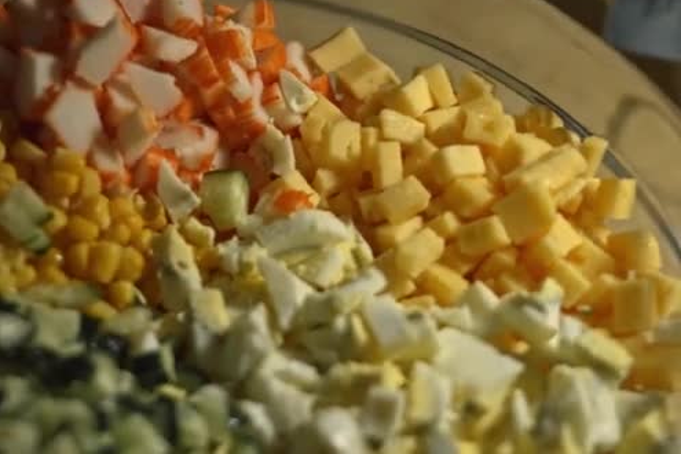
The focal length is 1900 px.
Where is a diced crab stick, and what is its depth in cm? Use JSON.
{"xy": [74, 119], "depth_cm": 38.4}
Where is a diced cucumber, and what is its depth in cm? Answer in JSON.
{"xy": [65, 295], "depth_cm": 36.9}
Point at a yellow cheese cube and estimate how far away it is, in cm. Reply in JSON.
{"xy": [549, 169], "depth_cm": 39.7}
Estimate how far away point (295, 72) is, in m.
0.423
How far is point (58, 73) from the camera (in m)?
0.387
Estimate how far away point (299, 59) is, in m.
0.428
